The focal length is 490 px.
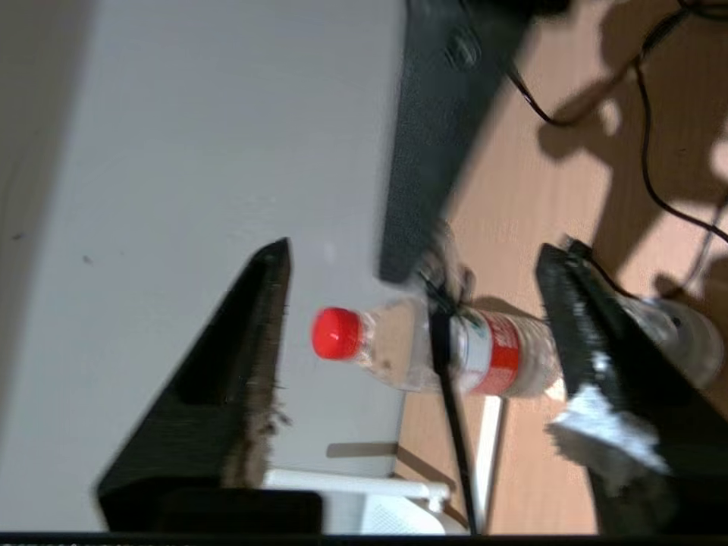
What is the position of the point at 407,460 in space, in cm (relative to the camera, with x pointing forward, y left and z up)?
(55.4, -4.9, -21.5)

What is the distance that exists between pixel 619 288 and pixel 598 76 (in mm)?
201

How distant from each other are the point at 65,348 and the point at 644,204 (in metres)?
0.471

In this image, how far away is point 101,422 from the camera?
0.400 m

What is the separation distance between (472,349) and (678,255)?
6.54 inches

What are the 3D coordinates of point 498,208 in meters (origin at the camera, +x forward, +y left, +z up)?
(0.519, -0.143, 0.068)

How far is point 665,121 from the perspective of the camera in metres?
0.380

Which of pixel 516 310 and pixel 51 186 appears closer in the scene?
pixel 51 186

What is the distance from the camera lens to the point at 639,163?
39.1 centimetres

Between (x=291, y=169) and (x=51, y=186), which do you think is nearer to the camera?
(x=51, y=186)

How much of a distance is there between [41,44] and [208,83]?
12.9 centimetres

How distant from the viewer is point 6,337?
0.365 m

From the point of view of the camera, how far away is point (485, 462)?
1.486 feet

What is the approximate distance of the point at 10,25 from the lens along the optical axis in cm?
36.9

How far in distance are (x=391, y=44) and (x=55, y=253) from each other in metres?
0.415

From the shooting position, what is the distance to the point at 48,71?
15.04 inches

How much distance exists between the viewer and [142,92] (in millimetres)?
420

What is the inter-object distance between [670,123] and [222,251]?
1.285 ft

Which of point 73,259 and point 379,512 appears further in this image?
point 379,512

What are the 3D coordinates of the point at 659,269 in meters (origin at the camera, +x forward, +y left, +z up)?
(0.361, -0.222, 0.003)

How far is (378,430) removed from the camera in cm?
55.6
